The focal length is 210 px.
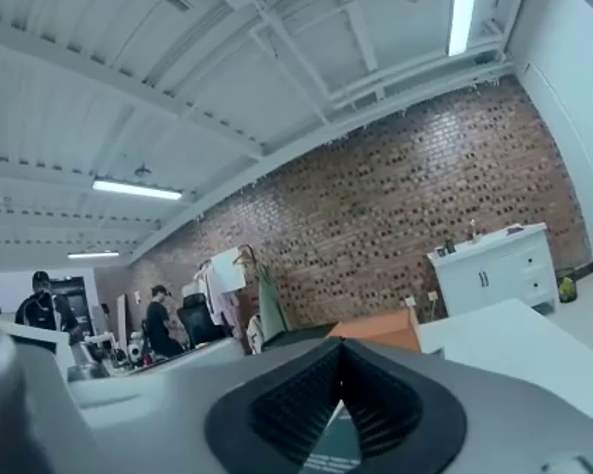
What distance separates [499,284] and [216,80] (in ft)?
9.927

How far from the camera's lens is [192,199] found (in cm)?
369.1

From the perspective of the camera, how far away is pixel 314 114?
2461 mm

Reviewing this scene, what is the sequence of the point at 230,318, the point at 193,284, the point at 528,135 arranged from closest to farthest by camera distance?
1. the point at 528,135
2. the point at 230,318
3. the point at 193,284

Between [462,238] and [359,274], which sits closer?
[462,238]

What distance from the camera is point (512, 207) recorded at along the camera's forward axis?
1.368m

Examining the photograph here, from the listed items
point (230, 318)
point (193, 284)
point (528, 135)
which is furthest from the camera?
point (193, 284)

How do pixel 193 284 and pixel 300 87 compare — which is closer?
pixel 300 87

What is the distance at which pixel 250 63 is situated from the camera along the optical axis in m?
1.619

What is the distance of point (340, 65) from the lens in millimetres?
1747

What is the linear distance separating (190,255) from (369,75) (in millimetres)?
3744

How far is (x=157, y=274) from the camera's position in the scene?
14.551ft

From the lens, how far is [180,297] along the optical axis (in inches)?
154.23

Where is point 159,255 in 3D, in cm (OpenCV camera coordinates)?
(-293.2, 38.6, 434.5)

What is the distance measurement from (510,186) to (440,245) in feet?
3.143

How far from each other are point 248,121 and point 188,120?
73.3cm

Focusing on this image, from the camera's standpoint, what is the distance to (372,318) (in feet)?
1.865

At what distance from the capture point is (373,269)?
2109 millimetres

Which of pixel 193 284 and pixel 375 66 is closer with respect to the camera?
pixel 375 66

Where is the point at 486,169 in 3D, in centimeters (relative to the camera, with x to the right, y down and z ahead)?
(182.6, -68.2, 149.7)

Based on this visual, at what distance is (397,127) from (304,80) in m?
1.106

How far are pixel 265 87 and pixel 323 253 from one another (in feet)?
6.206

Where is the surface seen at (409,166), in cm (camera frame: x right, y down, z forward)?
(113.8, -74.1, 191.5)
